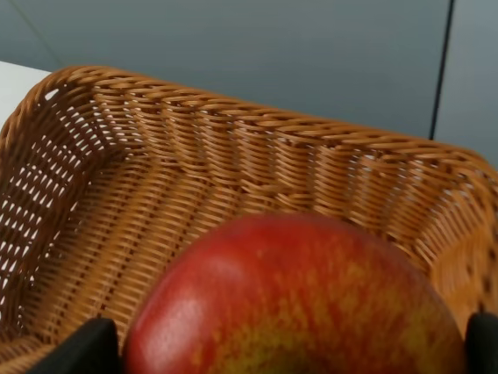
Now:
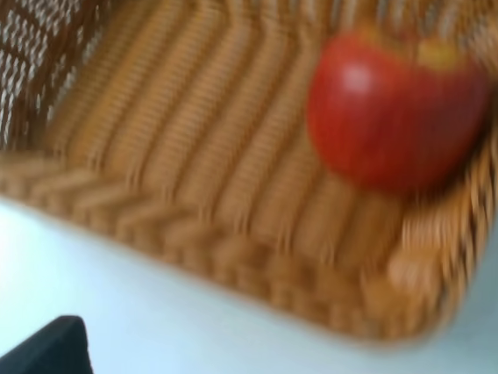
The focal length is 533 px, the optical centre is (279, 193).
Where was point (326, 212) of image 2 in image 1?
hidden
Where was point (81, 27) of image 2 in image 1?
[74, 197]
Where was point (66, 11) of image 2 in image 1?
[60, 184]
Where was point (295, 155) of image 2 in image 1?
hidden
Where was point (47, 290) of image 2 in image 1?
out of view
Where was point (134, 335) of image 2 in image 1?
out of view
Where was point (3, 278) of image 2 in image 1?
out of view
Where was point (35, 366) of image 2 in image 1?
on the gripper
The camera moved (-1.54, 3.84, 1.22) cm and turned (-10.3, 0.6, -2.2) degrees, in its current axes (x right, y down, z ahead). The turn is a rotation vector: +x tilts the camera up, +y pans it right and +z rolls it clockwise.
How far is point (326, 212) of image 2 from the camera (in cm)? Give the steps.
In image 1: hidden, so can't triangulate
Depth by eye ≈ 30.0 cm
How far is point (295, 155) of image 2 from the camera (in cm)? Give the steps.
In image 1: hidden, so can't triangulate
Depth by eye ≈ 31.1 cm
